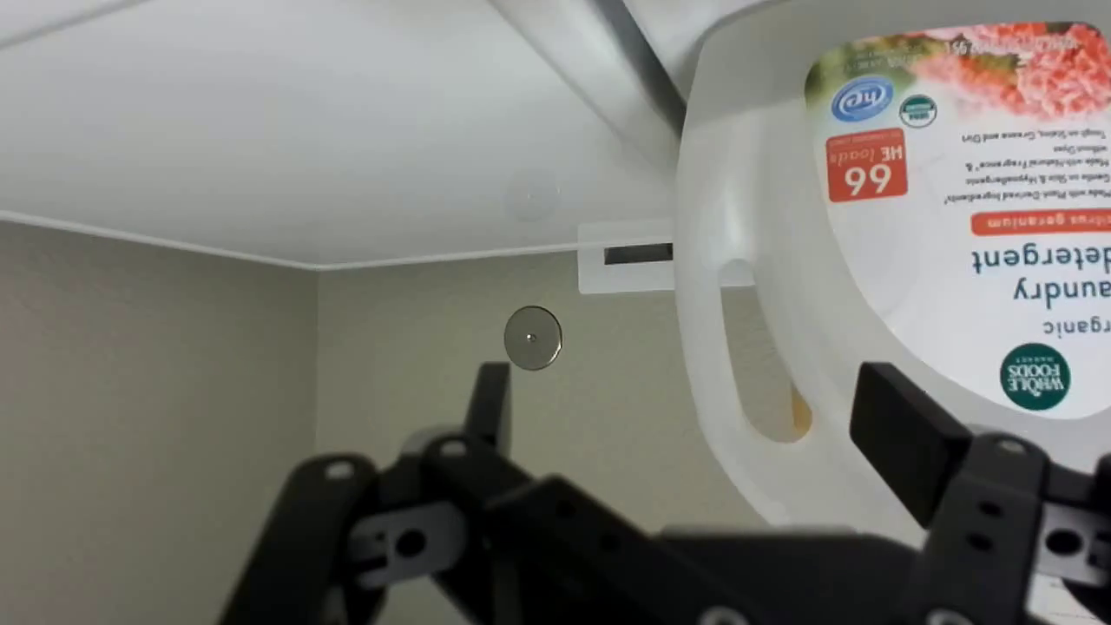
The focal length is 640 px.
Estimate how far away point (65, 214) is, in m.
0.671
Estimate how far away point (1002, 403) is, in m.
0.221
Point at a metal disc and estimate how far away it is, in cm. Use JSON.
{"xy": [534, 332], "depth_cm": 96.9}
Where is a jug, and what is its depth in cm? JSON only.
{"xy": [889, 146], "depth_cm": 23.6}
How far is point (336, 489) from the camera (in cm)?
10.2
